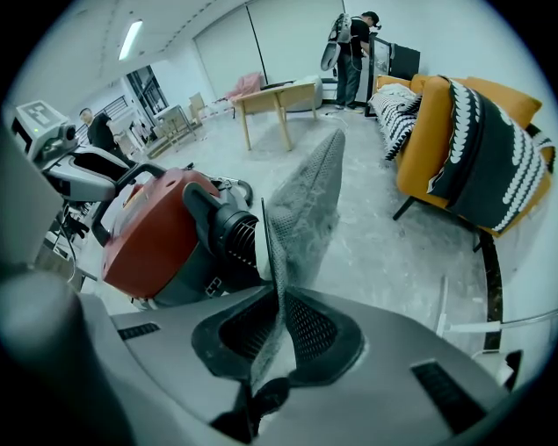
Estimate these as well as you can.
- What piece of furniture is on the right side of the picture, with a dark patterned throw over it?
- A yellow-orange armchair
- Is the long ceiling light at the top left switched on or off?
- Switched on
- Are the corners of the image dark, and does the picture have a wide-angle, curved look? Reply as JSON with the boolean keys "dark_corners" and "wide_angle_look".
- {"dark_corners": true, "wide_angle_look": true}
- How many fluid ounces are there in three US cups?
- There are 24 US fluid ounces in three US cups.
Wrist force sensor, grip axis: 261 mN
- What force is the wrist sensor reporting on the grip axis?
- The wrist sensor is reporting 261 mN on the grip axis.
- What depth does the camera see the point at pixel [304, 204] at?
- 112mm
